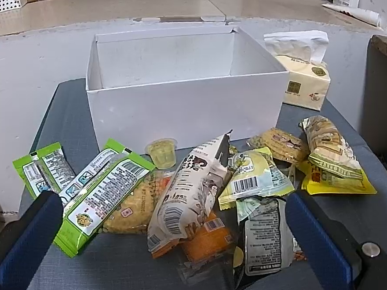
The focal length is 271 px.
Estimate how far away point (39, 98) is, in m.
0.597
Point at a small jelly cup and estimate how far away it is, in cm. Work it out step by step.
Position in the image: (161, 153)
Edge pixels: (147, 154), (175, 154)
Span in pixels = 175 - 147 = 28 px
Actual span ≈ 4.0 cm
Depth = focal length · actual span / span in pixels = 271 · 4.0 / 28 = 38.7 cm
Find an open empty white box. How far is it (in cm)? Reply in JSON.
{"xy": [185, 103], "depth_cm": 36.0}
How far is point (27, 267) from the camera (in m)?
0.072
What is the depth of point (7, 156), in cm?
68.9
